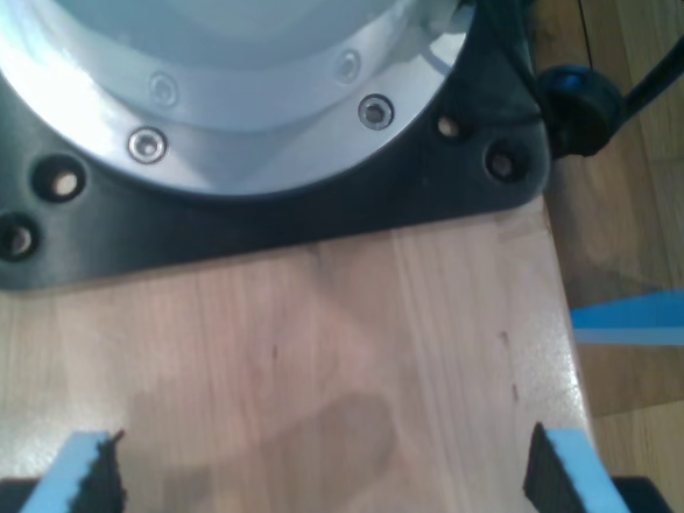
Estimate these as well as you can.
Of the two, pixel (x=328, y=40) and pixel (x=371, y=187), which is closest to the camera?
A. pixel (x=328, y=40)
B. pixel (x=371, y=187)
A
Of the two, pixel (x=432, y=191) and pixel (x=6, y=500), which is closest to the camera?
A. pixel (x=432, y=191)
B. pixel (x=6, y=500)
B
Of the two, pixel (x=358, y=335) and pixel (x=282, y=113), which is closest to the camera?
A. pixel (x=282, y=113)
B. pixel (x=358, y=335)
A
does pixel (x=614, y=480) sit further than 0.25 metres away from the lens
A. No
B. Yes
A
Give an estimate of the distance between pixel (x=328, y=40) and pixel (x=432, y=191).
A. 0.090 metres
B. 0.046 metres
A
